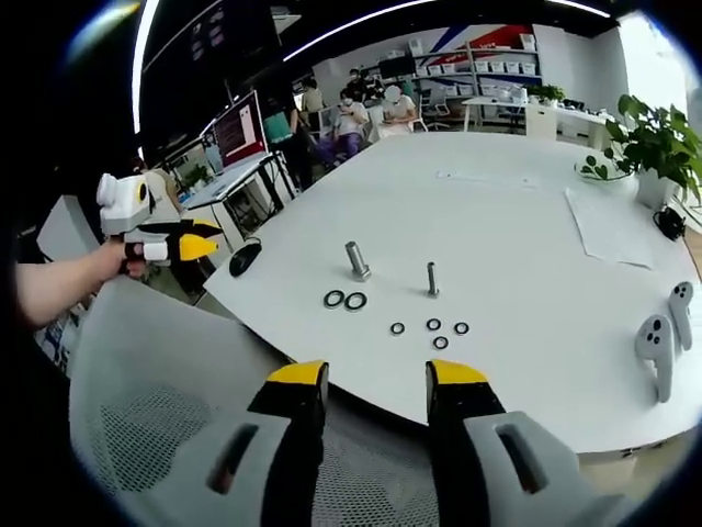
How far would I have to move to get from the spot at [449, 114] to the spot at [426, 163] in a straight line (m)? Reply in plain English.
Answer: The straight-line distance between the spot at [449, 114] and the spot at [426, 163] is 4.716 m.
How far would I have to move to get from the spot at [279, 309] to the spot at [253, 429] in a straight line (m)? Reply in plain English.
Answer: The straight-line distance between the spot at [279, 309] and the spot at [253, 429] is 0.357 m.
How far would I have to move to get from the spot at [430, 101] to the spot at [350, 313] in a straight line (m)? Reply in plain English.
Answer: The straight-line distance between the spot at [430, 101] and the spot at [350, 313] is 5.644 m.
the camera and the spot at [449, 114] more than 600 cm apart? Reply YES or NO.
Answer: NO.
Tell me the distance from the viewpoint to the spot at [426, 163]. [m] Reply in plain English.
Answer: The range from the camera to the spot at [426, 163] is 0.722 m.
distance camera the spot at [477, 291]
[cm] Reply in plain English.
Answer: From where the picture was taken, the spot at [477, 291] is about 30.3 cm away.
